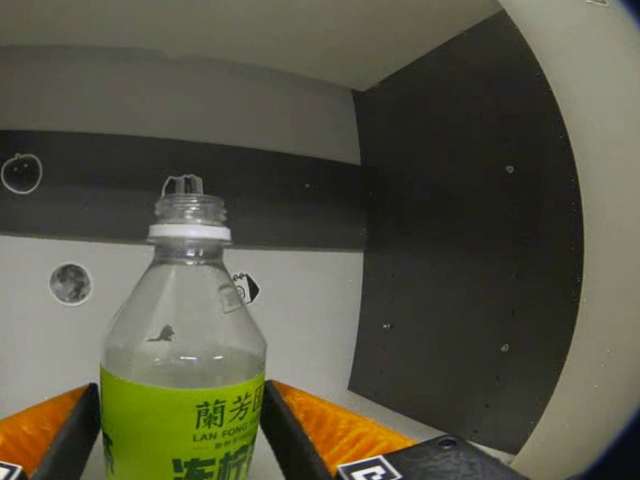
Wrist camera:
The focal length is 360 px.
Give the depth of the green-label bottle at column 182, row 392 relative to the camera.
Approximately 8.8cm.
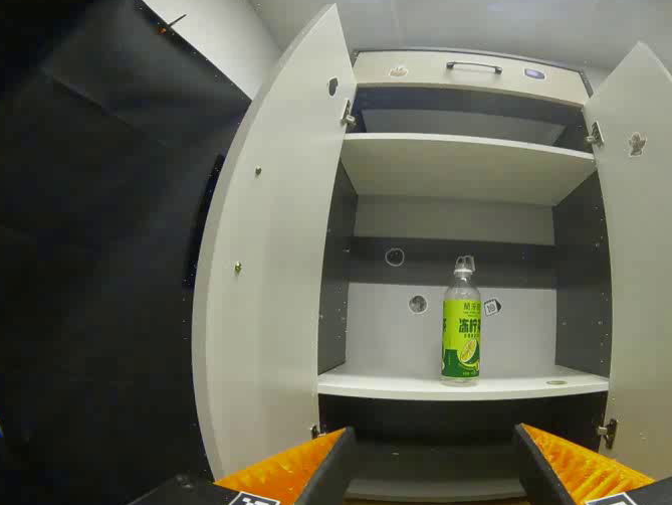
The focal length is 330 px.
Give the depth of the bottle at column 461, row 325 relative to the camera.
Approximately 43.0cm.
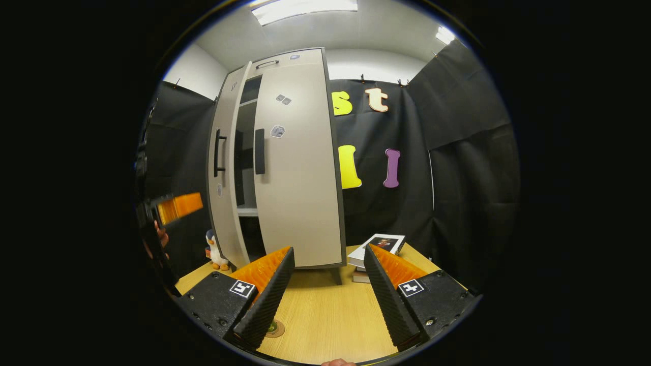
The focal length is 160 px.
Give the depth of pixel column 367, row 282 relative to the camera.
Approximately 42.0cm.
